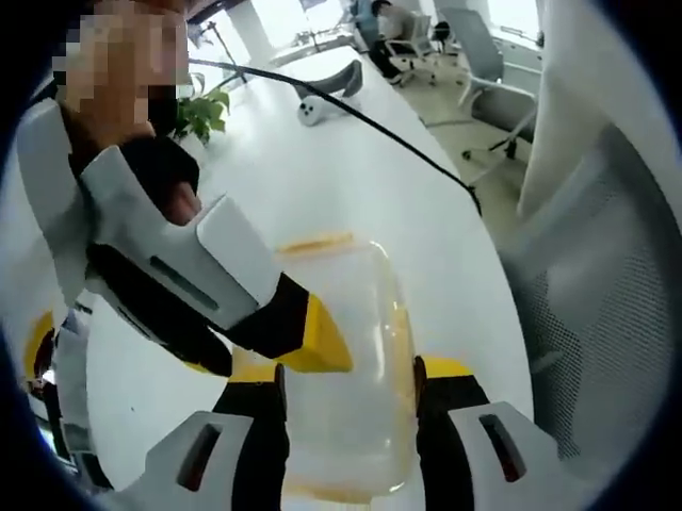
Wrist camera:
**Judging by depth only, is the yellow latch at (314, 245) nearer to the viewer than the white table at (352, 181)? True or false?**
True

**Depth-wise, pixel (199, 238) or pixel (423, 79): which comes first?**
Pixel (199, 238)

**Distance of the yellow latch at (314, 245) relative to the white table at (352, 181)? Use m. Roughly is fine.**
About 0.10 m

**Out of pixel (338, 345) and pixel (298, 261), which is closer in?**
Pixel (338, 345)

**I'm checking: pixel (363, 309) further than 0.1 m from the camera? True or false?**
True

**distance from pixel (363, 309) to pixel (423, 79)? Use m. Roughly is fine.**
About 3.02 m

